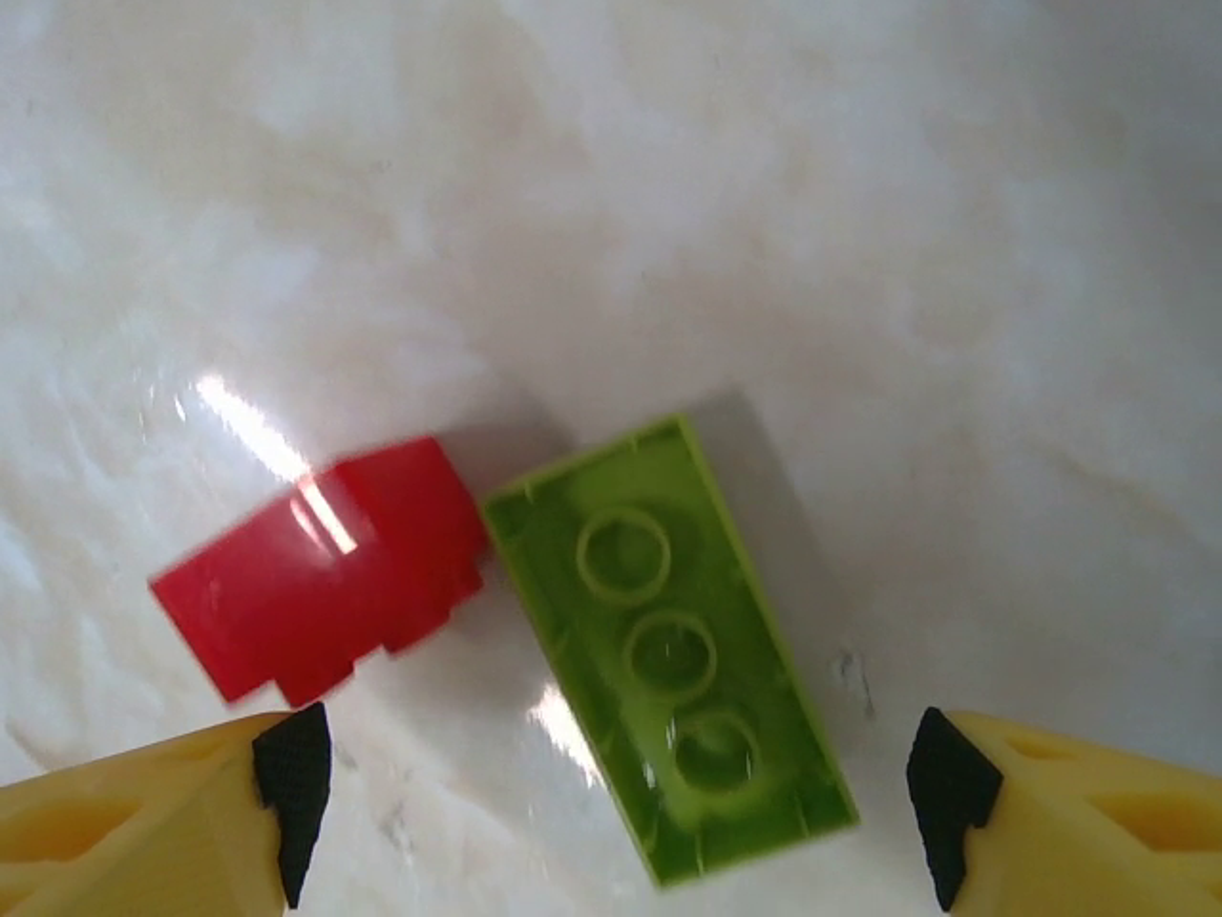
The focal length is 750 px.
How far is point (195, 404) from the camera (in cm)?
12.2
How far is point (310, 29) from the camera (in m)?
0.113
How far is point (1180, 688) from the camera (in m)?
0.111
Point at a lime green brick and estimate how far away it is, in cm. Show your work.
Pixel: (617, 543)
Endpoints: (581, 457), (754, 855)
Size in the image = √((754 - 581)² + (855 - 457)²) = 434 px
Actual size ≈ 6.4 cm
Distance = focal length · actual size / size in the image = 750 · 6.4 / 434 = 11.1 cm
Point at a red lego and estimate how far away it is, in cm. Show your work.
Pixel: (354, 564)
Endpoints: (196, 657), (468, 494)
Size in the image = √((468 - 196)² + (657 - 494)²) = 317 px
Actual size ≈ 4.2 cm
Distance = focal length · actual size / size in the image = 750 · 4.2 / 317 = 9.9 cm
